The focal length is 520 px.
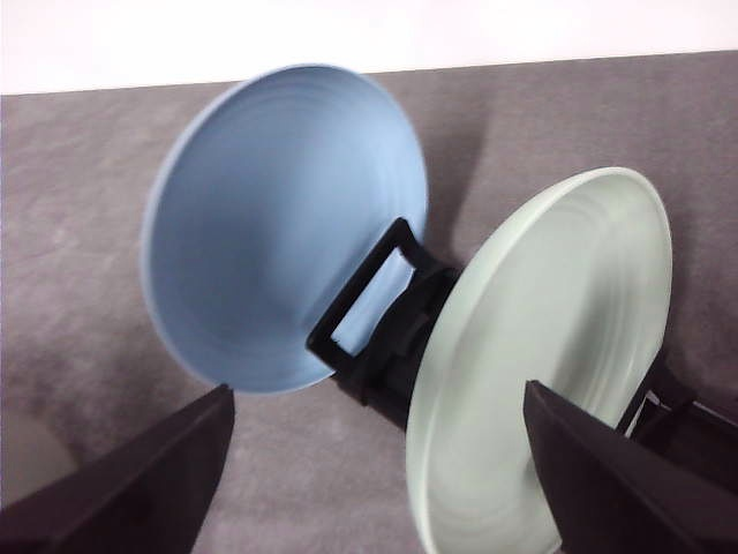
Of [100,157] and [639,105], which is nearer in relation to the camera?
[639,105]

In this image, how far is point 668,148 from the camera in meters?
0.398

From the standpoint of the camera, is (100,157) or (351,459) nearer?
(351,459)

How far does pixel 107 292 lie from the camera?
1.590 feet

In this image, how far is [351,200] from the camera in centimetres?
35.4

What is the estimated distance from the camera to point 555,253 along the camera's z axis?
0.791 feet

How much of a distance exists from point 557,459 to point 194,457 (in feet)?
0.237

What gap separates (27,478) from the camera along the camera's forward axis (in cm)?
38.1

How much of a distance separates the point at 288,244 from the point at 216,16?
0.306m

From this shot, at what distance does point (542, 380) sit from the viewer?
27.3 cm

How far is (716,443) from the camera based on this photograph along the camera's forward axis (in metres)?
0.296

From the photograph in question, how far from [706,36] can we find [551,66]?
120 millimetres

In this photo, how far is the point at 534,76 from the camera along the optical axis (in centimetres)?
46.3

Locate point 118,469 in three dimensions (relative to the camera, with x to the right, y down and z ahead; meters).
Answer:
(-0.042, 0.031, 0.084)

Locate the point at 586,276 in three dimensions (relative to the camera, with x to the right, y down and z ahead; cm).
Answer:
(10.7, 0.0, 27.0)

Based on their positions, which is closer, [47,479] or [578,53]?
[47,479]

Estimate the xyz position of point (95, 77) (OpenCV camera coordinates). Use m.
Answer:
(-0.339, -0.236, 0.625)

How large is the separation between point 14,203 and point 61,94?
165mm

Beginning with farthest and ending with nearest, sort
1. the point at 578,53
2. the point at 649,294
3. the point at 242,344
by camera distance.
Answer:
the point at 578,53, the point at 242,344, the point at 649,294

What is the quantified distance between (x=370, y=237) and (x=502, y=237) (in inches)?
7.42

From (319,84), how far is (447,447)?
0.205m

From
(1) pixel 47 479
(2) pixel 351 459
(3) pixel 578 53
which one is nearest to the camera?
(2) pixel 351 459

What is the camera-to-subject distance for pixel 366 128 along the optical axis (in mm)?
334
